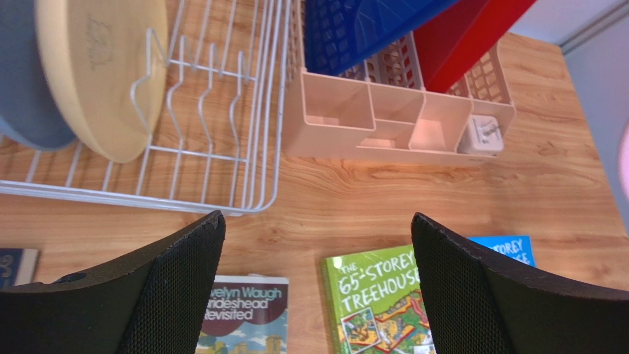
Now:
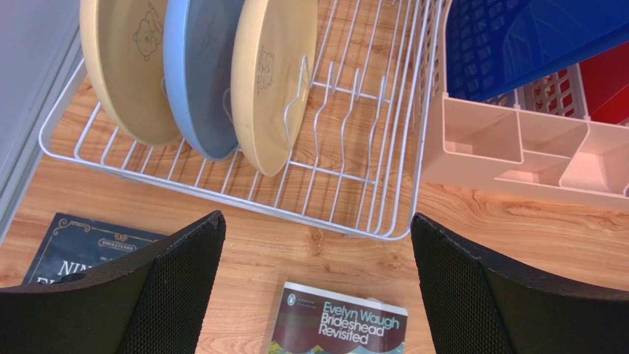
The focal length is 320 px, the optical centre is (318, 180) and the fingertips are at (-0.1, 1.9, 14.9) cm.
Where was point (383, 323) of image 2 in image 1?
[266, 296]
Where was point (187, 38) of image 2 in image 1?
out of view
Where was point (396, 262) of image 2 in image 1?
[276, 236]
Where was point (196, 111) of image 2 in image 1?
[9, 95]
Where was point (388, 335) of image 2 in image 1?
[272, 306]
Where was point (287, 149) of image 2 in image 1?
[146, 133]
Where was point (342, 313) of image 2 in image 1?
[223, 294]
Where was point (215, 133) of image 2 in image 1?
[47, 121]
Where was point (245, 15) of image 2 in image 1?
out of view
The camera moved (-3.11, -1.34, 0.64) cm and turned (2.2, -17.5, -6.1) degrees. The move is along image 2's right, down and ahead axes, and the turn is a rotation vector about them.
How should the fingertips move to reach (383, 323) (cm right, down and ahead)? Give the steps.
Same point in image 1: (266, 296)
Lens distortion: small
With the camera's turn undone = (266, 296) rotated by (-2.2, 17.5, 6.1) degrees = (351, 308)
Shift in x = 351 − 383 = -32 px
Pixels from centre = 351 − 318 = 33 px
Depth = (focal length × move right − pixels from centre × move ahead) / shift = (320 × (-3.11) − 33 × 0.64) / (-32) = (-995.2 − 21.12) / (-32) = -1016.32 / (-32) = 31.8 cm
Right of the camera ≈ 6.4 cm
Down from the camera ≈ 14.4 cm
From the fingertips = (right, down, depth) − fingertips = (6.4, 14.4, 31.8) − (-0.1, 1.9, 14.9) = (6.5, 12.5, 16.9) cm
If I closed now, would that point be between the fingertips? no
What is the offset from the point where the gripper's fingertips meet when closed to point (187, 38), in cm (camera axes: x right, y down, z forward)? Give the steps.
Same point in image 1: out of view, so can't triangulate
Depth ≈ 20.7 cm
Right of the camera ≈ -8.6 cm
Down from the camera ≈ -9.3 cm
From the fingertips = (right, down, depth) − fingertips = (-8.6, -9.3, 20.7) − (-0.1, 1.9, 14.9) = (-8.5, -11.2, 5.8) cm
If I closed now, would that point be between the fingertips? no
